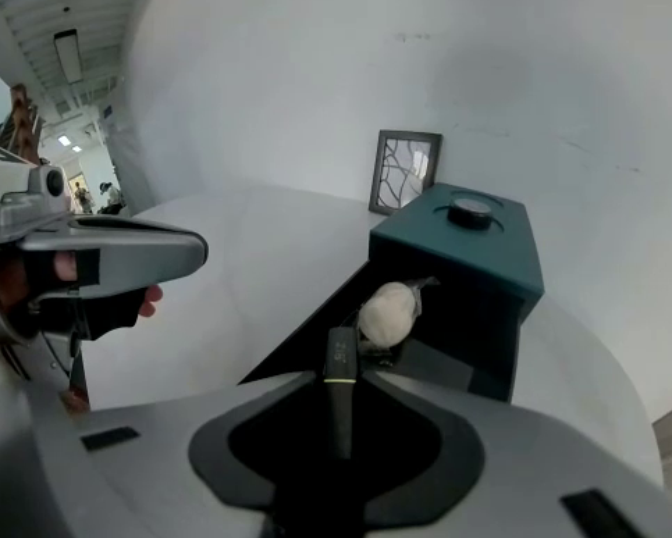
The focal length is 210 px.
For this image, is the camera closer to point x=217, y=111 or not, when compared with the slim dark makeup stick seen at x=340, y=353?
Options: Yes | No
No
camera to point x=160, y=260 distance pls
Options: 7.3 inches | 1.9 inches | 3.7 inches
3.7 inches
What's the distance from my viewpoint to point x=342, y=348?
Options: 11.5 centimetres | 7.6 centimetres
11.5 centimetres
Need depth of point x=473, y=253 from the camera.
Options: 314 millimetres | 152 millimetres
152 millimetres
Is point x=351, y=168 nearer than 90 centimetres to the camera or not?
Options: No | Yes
Yes
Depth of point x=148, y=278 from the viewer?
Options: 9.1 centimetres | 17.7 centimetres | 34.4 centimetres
9.1 centimetres
